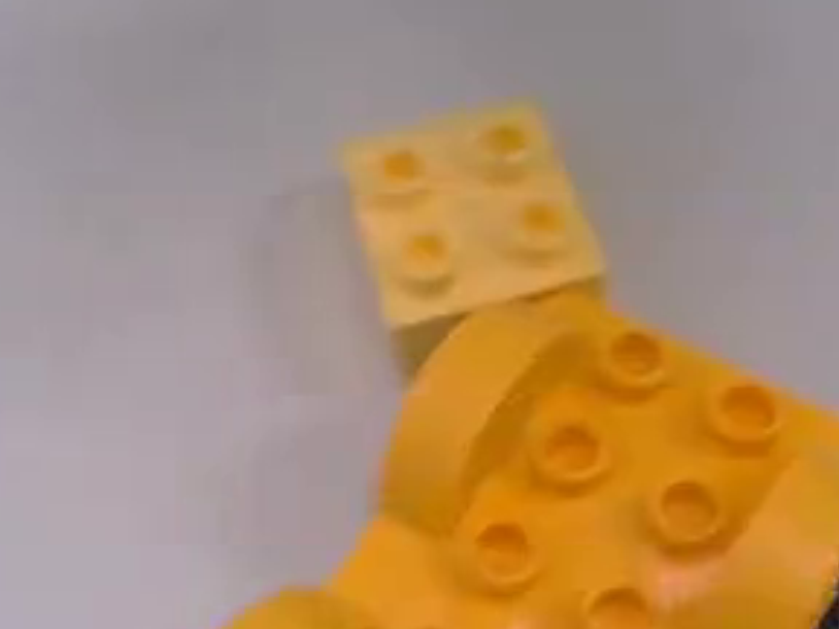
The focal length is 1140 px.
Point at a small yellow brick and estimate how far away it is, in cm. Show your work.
Location: (470, 222)
Endpoints: (363, 247), (569, 183)
Size in pixels = √((569 − 363)² + (247 − 183)²) = 216 px
Physical size ≈ 3.2 cm
Depth = focal length × physical size ÷ size in pixels = 1140 × 3.2 ÷ 216 = 16.9 cm
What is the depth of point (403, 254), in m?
0.16
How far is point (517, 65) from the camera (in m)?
0.21
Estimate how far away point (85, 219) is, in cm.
19.5
